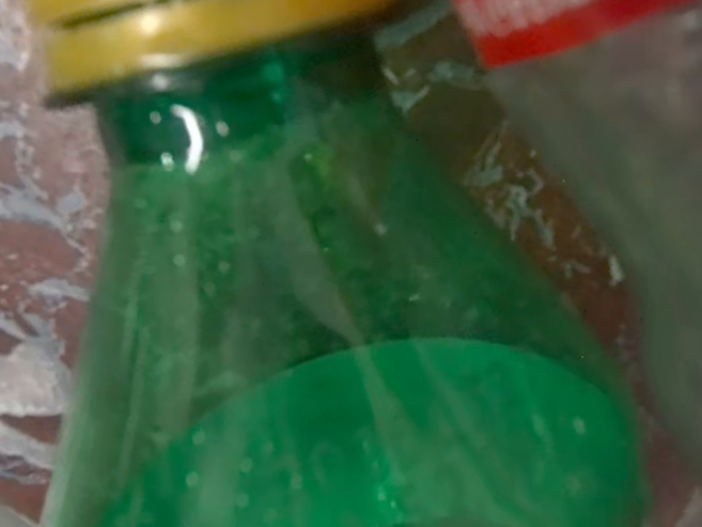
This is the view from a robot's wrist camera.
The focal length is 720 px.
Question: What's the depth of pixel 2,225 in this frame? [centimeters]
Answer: 11 centimeters.

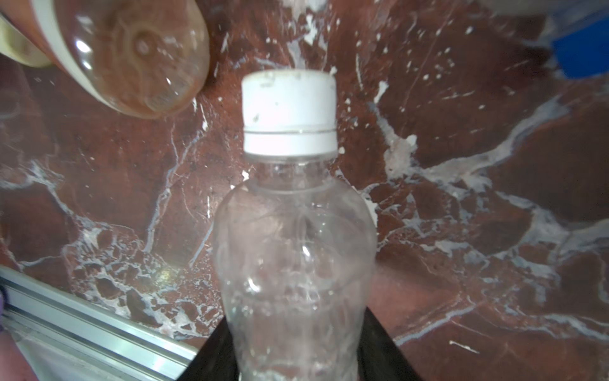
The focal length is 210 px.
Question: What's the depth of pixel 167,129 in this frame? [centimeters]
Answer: 14 centimeters.

